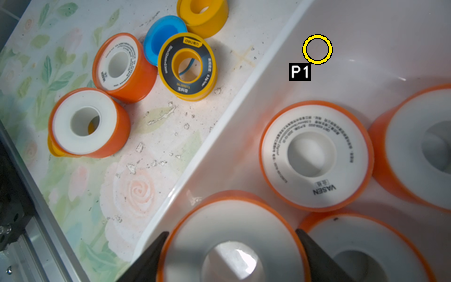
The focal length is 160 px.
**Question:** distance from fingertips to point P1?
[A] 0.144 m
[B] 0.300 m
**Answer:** A

